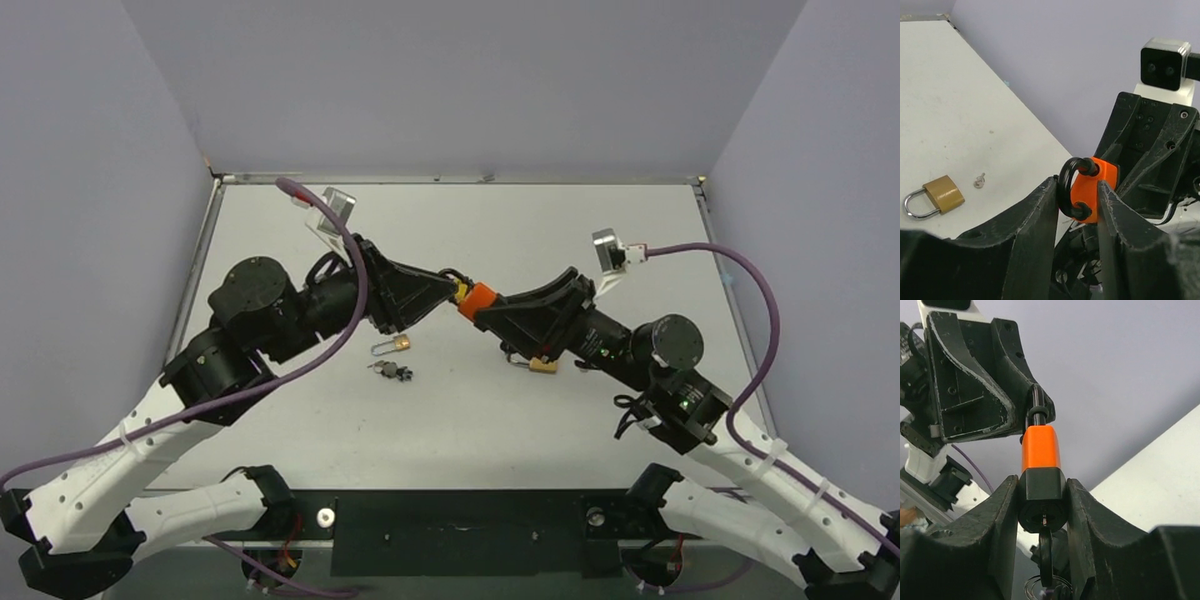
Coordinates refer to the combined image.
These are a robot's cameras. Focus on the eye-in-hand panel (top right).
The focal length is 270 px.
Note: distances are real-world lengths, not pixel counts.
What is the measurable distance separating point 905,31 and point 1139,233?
86.9 centimetres

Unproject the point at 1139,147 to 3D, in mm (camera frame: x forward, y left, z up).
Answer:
(243, -83, 3)

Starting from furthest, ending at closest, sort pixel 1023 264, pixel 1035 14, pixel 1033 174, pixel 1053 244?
1. pixel 1035 14
2. pixel 1033 174
3. pixel 1053 244
4. pixel 1023 264

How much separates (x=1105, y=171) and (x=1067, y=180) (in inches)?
1.32

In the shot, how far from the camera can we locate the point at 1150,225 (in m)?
0.077

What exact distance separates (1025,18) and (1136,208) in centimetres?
73.9

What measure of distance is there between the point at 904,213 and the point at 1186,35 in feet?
2.313

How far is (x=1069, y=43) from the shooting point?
0.761m

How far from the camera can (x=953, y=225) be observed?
0.543 metres

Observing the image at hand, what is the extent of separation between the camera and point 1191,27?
0.597 meters

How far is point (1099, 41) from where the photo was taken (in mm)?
715

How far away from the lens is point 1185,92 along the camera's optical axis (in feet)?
0.789

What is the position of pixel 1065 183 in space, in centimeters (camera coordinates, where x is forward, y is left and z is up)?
(14.1, -0.8, -1.7)

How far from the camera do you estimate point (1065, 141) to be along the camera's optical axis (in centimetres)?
90.9

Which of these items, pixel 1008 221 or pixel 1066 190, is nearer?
pixel 1008 221

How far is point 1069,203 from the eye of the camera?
0.468 ft

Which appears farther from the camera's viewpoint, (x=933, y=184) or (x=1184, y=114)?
(x=933, y=184)
